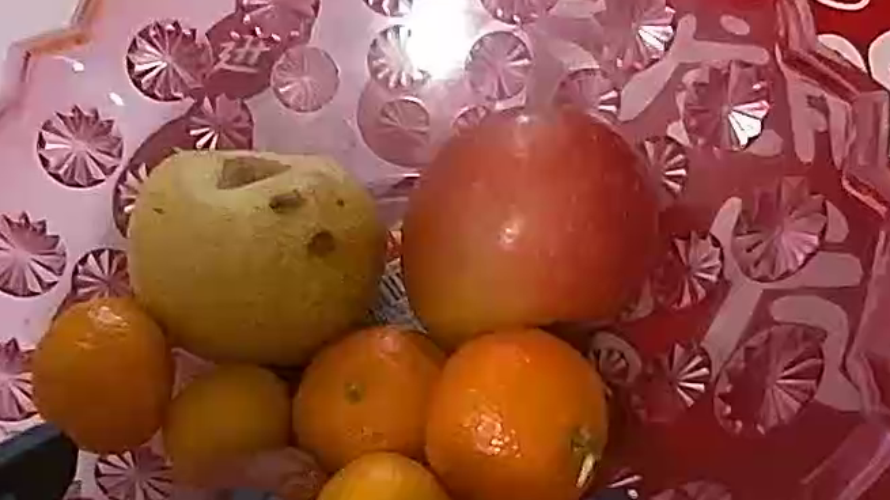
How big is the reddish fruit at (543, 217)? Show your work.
Actual size ≈ 6.4 cm
Edge pixels: (402, 242), (655, 199)
Size in pixels = √((655 - 402)² + (242 - 199)²) = 257 px
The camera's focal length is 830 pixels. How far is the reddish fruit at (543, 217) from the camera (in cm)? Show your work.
Depth = focal length · actual size / size in pixels = 830 · 6.4 / 257 = 20.7 cm
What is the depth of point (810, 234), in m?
0.190
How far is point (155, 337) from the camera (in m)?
0.205
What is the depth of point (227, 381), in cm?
20.9
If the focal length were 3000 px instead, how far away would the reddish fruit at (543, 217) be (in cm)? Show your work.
Depth = focal length · actual size / size in pixels = 3000 · 6.4 / 257 = 74.7 cm
